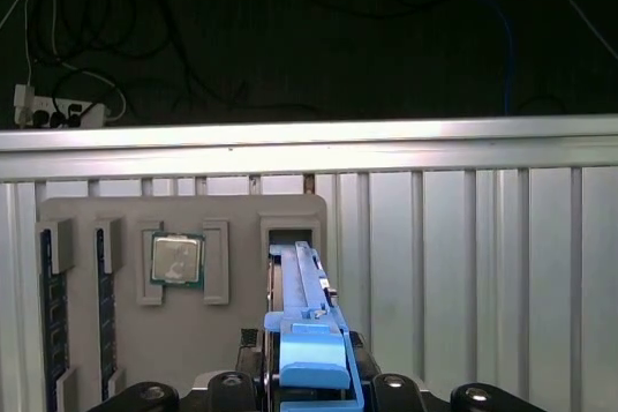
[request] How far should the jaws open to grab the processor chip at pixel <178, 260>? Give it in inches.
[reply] 1.4 inches
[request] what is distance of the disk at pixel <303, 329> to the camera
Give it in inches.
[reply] 5.2 inches
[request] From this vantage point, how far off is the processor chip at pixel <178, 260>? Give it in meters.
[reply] 0.318 meters
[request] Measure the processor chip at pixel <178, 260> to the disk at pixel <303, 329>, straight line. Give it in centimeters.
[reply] 20.1 centimeters
